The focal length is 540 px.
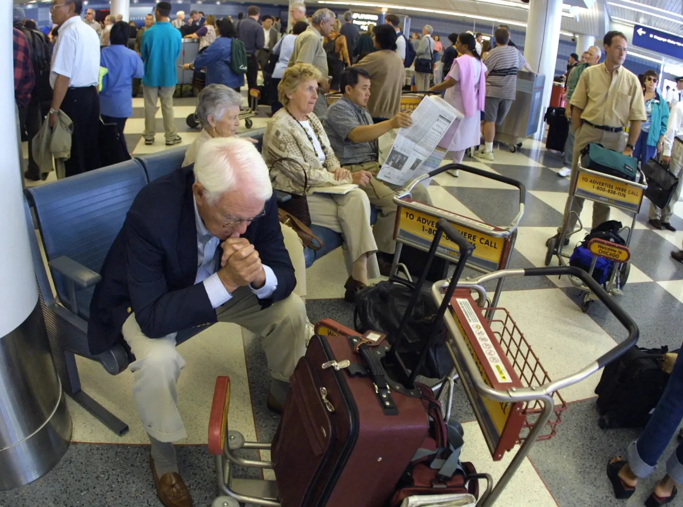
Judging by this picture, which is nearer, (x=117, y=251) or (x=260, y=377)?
(x=117, y=251)

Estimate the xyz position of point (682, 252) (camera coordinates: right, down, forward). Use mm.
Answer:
(2648, -12, 4188)

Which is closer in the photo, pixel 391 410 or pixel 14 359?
pixel 391 410

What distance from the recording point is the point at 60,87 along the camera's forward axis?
151 inches

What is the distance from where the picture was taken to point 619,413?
7.47 feet

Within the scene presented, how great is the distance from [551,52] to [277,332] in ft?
24.6

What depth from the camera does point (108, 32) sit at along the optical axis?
8.10 m

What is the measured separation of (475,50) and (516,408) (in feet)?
15.6

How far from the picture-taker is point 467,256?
1.20m

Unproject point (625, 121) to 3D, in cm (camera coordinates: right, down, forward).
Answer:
(207, -96, 393)

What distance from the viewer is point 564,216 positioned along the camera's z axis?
3787 millimetres

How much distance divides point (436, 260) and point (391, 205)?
42 cm

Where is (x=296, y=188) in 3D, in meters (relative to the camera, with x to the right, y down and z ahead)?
(-0.24, -0.34, 2.85)

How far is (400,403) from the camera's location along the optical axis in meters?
1.36

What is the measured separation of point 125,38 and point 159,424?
14.2 feet

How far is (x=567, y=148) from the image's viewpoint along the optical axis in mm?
6637

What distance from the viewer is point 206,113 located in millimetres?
2783

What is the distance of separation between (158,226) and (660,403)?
1.78 meters

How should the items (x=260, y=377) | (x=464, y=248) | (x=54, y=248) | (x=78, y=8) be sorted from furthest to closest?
(x=78, y=8) → (x=260, y=377) → (x=54, y=248) → (x=464, y=248)

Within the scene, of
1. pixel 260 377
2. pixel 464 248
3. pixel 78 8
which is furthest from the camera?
pixel 78 8

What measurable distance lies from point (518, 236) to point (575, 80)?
362 centimetres

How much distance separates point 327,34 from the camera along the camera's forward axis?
20.1 feet

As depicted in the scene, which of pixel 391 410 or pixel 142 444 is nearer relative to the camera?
pixel 391 410
